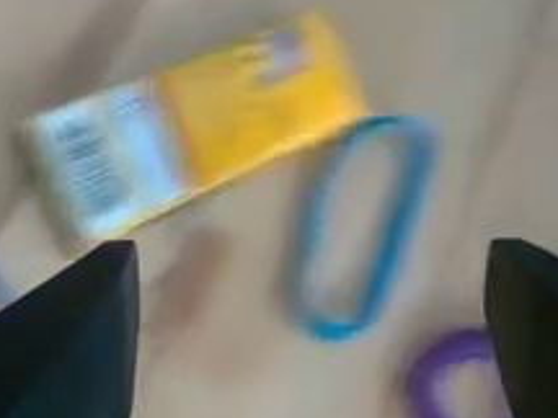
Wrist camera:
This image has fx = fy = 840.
the spot at (133,145) camera depth (mm) ... 217
sensor-to-spot at (321,27) distance (mm) ... 248
which farther the spot at (107,269) vs the spot at (272,388) ... spot at (272,388)
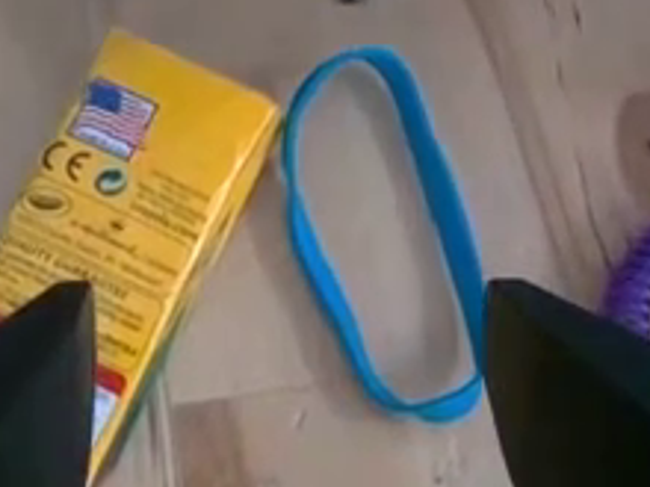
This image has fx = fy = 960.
the spot at (488,125) camera depth (mm) ... 208
sensor-to-box at (96,237) distance (mm) ... 171
which farther the spot at (66,98) vs the spot at (515,358) ... spot at (66,98)
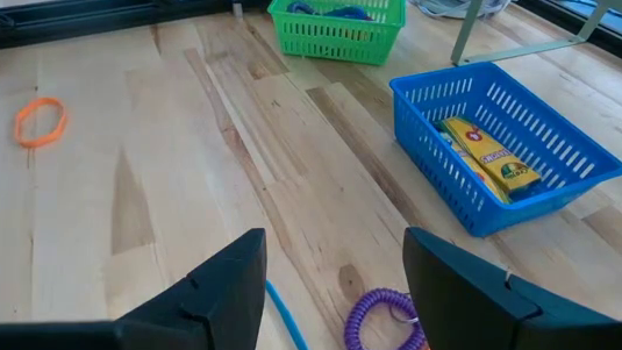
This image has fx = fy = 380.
the spot at (617,148) camera depth (mm) ... 367
sensor-to-spot at (314,143) distance (mm) ... 355
which farther the spot at (236,254) vs the spot at (187,252) ... spot at (187,252)
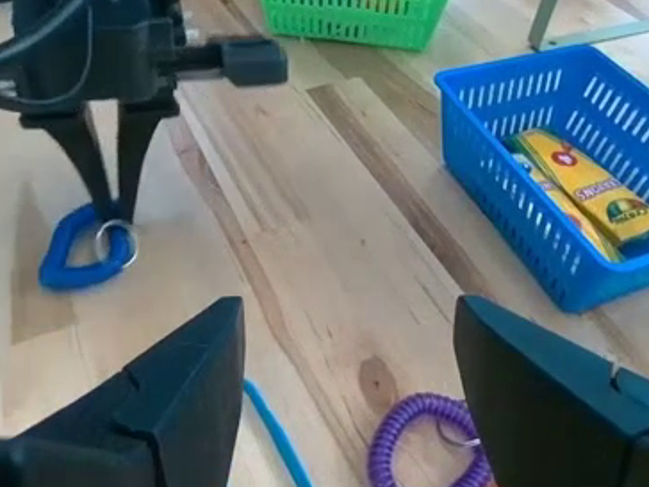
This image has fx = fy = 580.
the blue basket at (608,173) camera depth (mm) ... 336
sensor-to-spot at (632,304) distance (mm) ... 301
which farther the spot at (403,453) vs the spot at (345,272) ... spot at (345,272)
